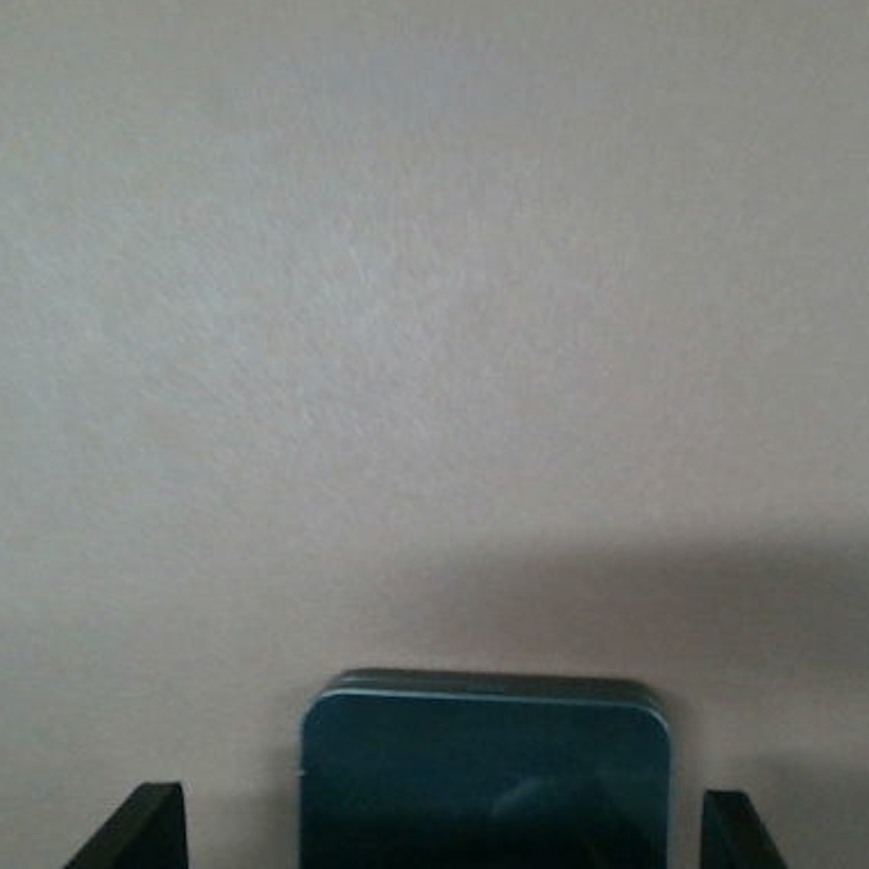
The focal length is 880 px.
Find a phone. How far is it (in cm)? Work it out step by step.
Location: (486, 815)
Edge pixels: (300, 850), (665, 850)
Size in pixels = 665 − 300 = 365 px
Real size ≈ 7.2 cm
Distance = focal length × real size ÷ size in pixels = 880 × 7.2 ÷ 365 = 17.4 cm
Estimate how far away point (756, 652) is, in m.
0.18
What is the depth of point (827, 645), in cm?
17.9
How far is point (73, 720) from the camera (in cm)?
19.2
